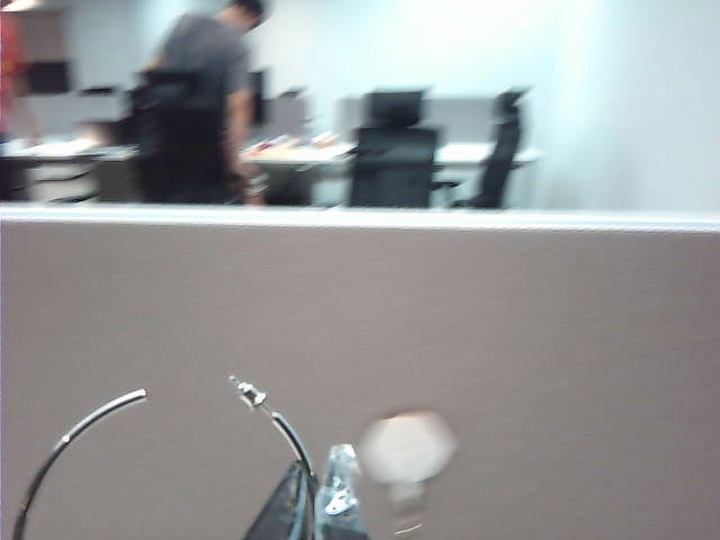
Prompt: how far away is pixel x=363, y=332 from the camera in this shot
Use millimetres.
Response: ~191 mm

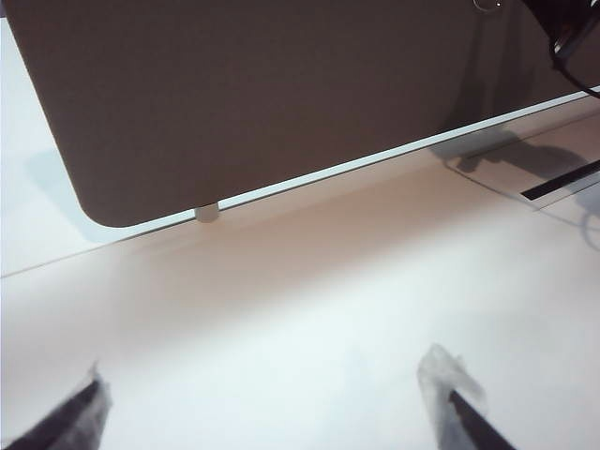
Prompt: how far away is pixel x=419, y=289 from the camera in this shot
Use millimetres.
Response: ~367 mm

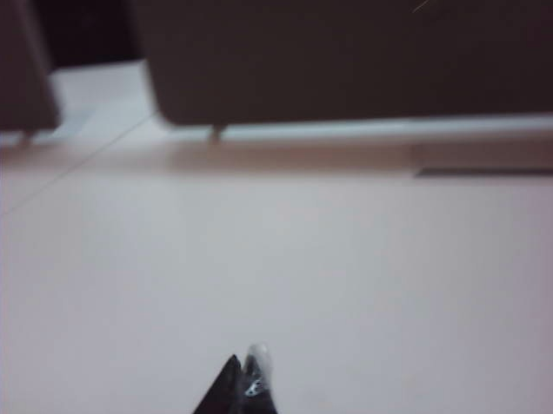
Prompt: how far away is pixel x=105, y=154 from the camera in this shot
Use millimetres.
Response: ~674 mm

